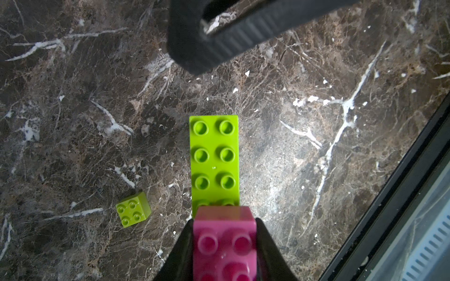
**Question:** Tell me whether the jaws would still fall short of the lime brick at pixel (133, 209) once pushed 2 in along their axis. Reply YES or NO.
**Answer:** YES

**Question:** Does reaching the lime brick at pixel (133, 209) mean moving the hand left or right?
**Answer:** left

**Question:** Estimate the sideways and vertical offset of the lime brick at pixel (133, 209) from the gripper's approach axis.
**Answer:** 11.3 cm left, then 8.3 cm down

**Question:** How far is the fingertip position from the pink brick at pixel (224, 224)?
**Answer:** around 2.6 cm

